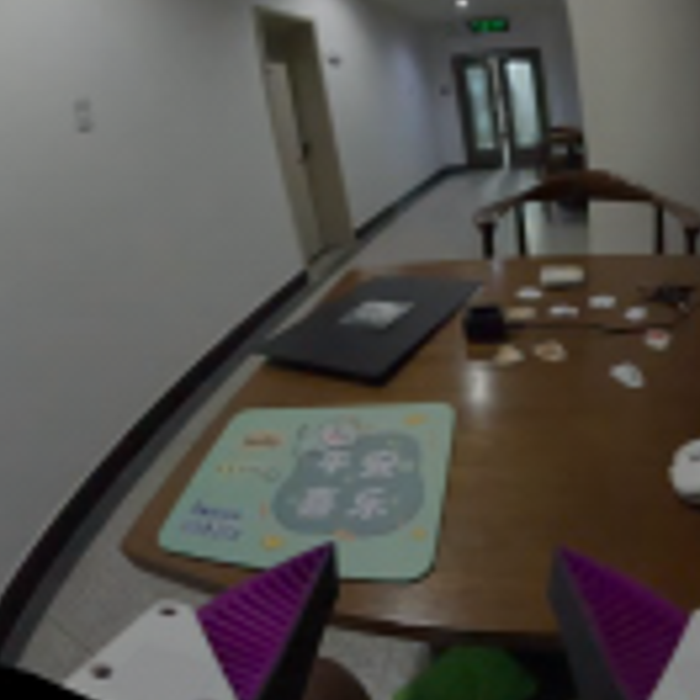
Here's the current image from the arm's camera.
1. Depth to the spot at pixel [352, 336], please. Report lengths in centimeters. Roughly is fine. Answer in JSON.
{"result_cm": 64}
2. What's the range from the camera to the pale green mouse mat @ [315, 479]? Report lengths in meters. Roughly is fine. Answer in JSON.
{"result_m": 0.42}
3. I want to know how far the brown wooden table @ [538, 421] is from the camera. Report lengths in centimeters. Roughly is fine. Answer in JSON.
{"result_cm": 41}
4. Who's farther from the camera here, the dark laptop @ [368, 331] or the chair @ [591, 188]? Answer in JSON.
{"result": "chair"}
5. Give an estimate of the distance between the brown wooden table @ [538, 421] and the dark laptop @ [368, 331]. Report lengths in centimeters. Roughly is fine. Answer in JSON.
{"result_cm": 29}
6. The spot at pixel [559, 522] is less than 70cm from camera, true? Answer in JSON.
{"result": true}
